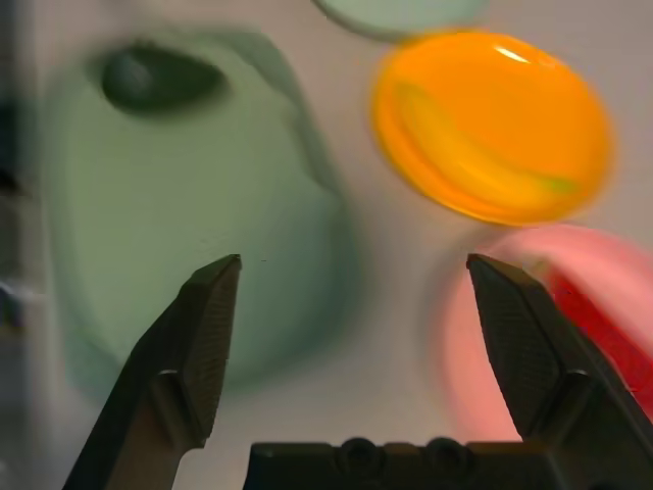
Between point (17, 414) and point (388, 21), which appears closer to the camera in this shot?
point (17, 414)

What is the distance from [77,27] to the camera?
0.350 meters

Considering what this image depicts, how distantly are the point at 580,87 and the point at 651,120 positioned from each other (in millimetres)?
74

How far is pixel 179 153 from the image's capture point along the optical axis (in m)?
0.310

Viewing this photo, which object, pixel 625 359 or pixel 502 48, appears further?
pixel 502 48

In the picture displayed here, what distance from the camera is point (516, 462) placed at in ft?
0.199

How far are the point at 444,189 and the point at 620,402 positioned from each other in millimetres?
247

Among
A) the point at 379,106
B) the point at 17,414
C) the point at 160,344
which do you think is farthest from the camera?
the point at 379,106

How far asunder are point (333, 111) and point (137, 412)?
0.304m

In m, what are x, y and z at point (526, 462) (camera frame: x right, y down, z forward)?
(0.031, 0.033, 0.061)

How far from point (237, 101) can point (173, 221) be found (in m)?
0.116

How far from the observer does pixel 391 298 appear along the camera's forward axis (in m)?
0.279

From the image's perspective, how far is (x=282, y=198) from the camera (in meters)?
0.302

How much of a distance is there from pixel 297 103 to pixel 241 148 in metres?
0.064

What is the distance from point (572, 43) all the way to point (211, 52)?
33.1 centimetres

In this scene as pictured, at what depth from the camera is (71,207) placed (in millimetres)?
289

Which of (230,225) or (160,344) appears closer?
(160,344)

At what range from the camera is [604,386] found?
7.3cm

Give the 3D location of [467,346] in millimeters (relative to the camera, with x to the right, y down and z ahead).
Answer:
(96, 66, 260)

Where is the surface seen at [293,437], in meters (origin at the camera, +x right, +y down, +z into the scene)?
(-0.017, 0.117, 0.243)

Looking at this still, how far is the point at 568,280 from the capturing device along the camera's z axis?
0.280 meters

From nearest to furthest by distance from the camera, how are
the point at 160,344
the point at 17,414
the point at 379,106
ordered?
1. the point at 160,344
2. the point at 17,414
3. the point at 379,106

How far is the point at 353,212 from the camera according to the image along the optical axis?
11.88 inches
